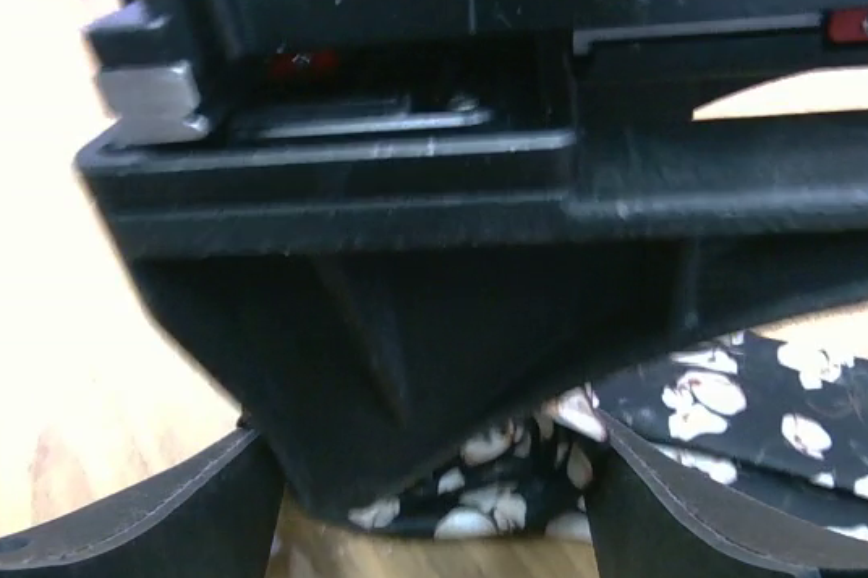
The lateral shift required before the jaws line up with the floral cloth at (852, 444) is 100 millimetres right.
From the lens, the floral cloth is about 150 millimetres away.
